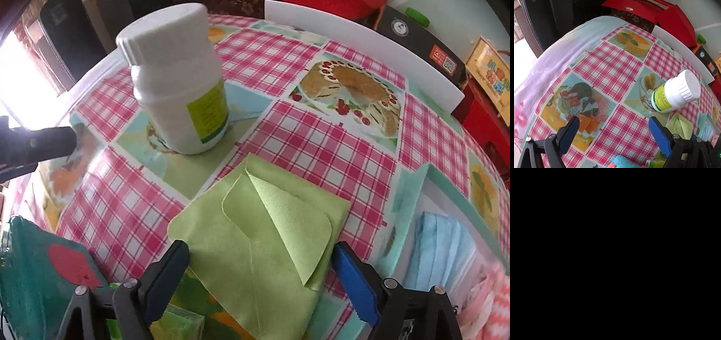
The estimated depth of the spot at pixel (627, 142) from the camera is 6 inches.
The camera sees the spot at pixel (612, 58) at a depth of 9 inches.
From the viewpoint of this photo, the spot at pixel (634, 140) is 6 inches away.
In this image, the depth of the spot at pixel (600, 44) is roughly 9 inches.
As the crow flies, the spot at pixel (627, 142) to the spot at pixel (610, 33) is 12 inches.
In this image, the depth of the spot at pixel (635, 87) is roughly 8 inches.
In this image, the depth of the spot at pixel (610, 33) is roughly 10 inches.
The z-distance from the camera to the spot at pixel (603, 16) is 12 inches.
